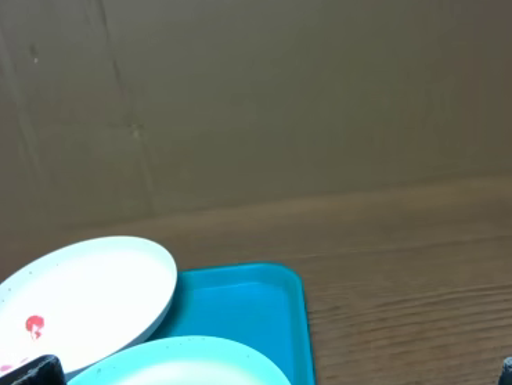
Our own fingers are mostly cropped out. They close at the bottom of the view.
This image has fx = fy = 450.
Query: what depth is the white plate at <80, 303> at
Report lengths in centimetres. Number only.
Result: 43.8
Query: What distance along the pointing axis separates the jaws from the tray at <237, 302>? Report lengths in centimetres. Number only.
Result: 28.0
Query: Sideways adjustment for the white plate at <80, 303>? Report lengths in centimetres.
Result: left: 19.5
